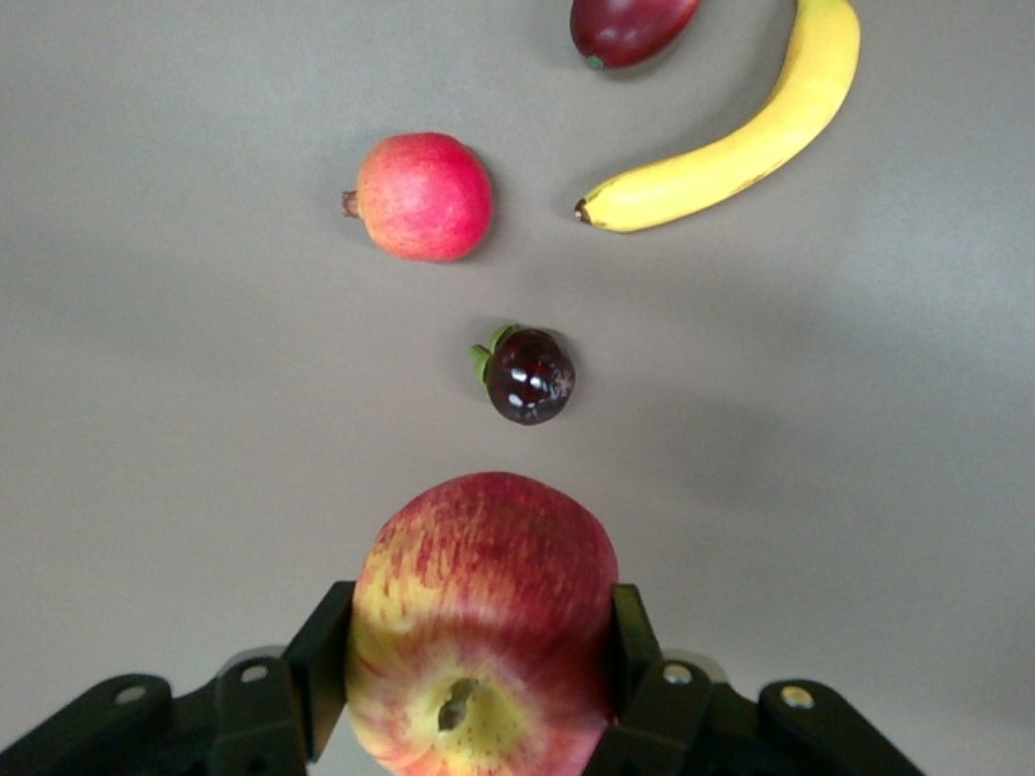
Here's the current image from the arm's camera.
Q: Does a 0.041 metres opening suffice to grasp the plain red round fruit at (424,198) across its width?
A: No.
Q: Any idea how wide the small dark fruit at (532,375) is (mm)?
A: 55
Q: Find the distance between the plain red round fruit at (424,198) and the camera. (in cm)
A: 34.6
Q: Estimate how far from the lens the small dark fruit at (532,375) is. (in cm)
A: 38.8
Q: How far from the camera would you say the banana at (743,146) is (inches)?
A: 13.9
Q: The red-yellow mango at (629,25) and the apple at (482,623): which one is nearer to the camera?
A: apple
